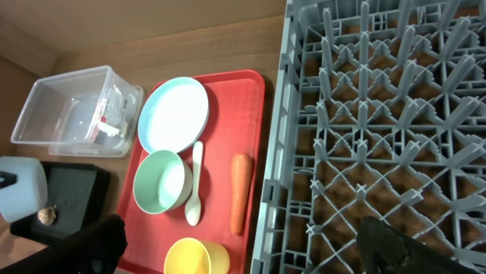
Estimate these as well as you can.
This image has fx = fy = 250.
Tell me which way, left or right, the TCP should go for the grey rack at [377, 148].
right
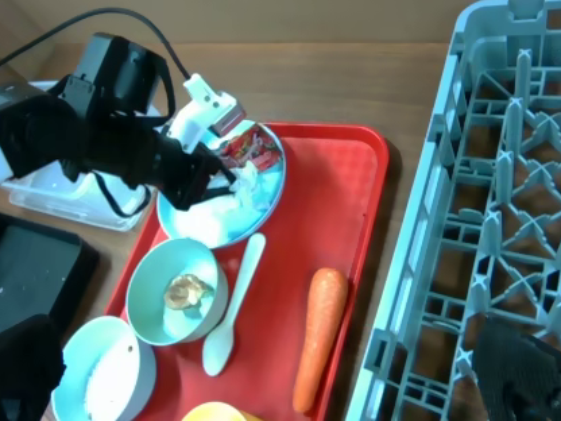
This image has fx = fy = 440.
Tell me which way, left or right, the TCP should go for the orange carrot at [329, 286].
right
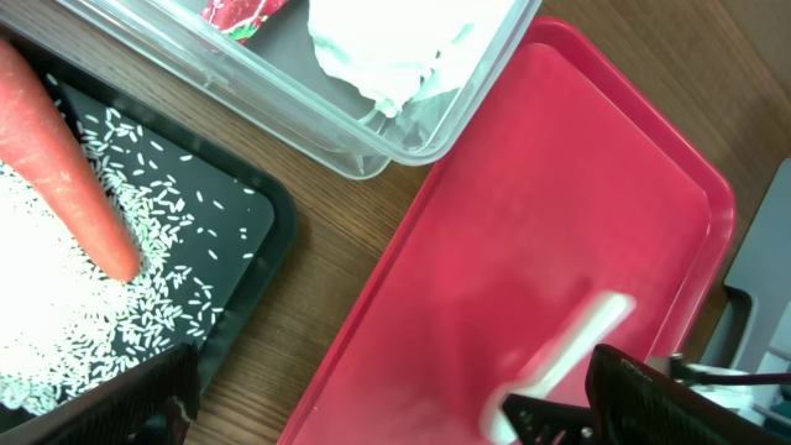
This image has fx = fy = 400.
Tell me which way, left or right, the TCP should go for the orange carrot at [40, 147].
left
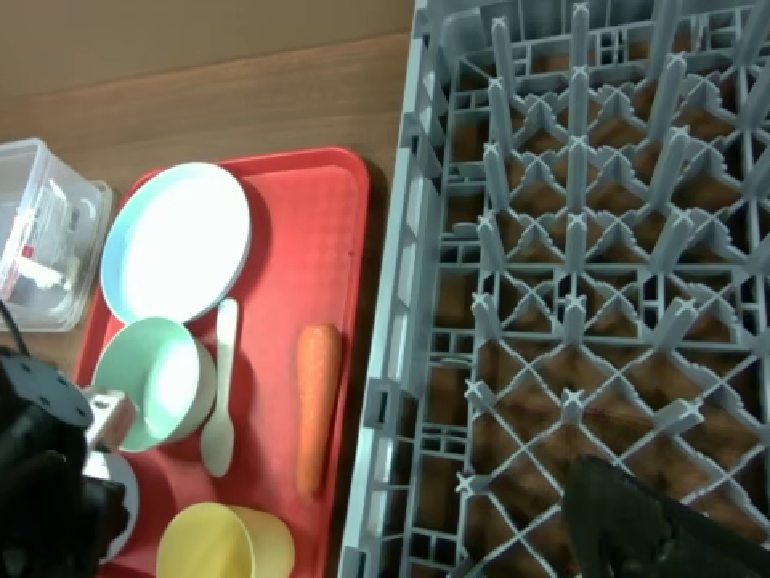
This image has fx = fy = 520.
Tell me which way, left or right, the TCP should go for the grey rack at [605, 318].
right
